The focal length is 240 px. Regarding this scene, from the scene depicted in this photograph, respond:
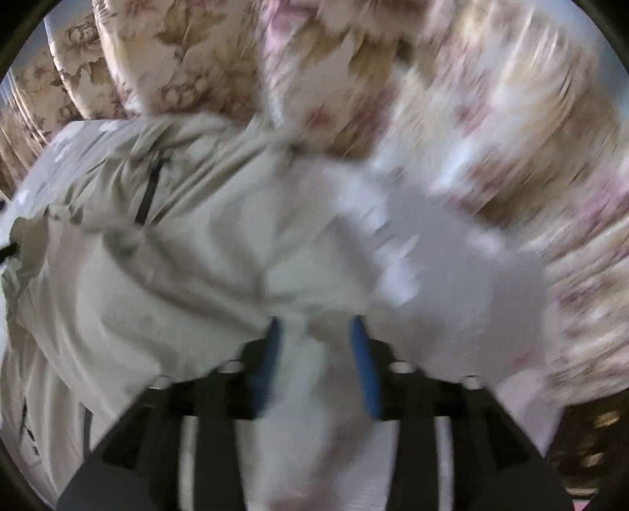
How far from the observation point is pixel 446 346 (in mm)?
183

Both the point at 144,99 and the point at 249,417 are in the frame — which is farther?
the point at 144,99

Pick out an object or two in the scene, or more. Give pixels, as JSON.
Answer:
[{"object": "jacket", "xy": [137, 283]}]

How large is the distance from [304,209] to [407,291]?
11.7 cm

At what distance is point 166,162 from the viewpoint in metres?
0.198

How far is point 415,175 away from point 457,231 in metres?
0.101

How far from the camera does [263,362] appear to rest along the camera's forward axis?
81mm

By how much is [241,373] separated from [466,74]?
11.44 inches

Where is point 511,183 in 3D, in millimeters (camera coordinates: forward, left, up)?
(211, -235, 89)

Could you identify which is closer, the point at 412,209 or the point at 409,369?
the point at 409,369

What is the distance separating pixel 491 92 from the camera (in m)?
0.140

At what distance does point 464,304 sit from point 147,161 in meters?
0.346

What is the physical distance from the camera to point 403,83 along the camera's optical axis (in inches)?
8.98

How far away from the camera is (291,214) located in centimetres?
21.1

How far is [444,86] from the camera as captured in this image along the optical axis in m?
0.185

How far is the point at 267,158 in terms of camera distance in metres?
0.201

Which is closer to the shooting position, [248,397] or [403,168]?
[248,397]

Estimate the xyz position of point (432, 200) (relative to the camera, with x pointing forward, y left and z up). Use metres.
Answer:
(0.244, -0.129, 0.063)
